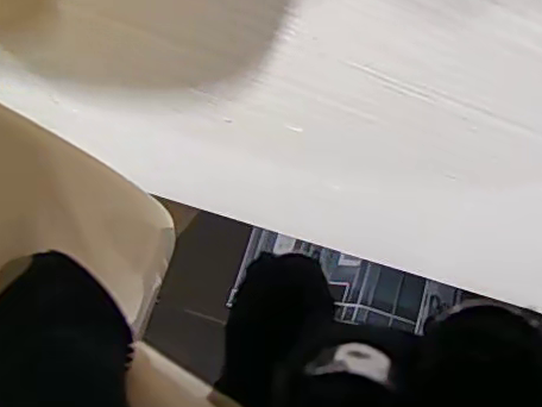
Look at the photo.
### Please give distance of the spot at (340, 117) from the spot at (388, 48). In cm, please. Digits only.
7.3

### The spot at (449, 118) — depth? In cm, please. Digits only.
23.0

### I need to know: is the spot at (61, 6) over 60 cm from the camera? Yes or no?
No.

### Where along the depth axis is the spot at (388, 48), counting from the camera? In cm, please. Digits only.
19.3

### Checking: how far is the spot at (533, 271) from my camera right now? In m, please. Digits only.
0.465

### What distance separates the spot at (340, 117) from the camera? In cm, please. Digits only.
26.5

